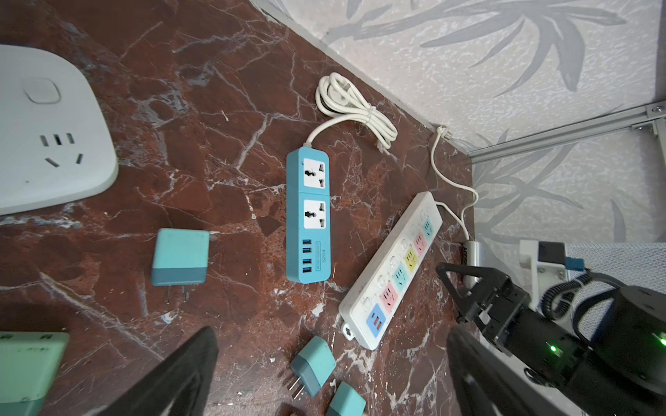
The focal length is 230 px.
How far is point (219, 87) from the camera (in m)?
0.268
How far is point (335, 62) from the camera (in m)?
0.392
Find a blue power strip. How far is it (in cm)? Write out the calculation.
Position in the image: (308, 189)
Opposite edges: (287, 215), (329, 215)
Apparent span = 329 - 287 = 42 px
Real span ≈ 5.5 cm
Depth = focal length * real span / apparent span = 230 * 5.5 / 42 = 30.1 cm
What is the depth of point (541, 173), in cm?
64.0
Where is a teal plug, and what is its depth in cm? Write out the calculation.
Position in the image: (313, 364)
Opposite edges: (294, 358), (325, 382)
Apparent span = sqrt((325 - 294)^2 + (382 - 358)^2) = 39 px
Real span ≈ 4.9 cm
Depth = focal length * real span / apparent span = 230 * 4.9 / 39 = 28.9 cm
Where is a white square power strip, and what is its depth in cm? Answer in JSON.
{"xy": [371, 302], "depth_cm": 34.9}
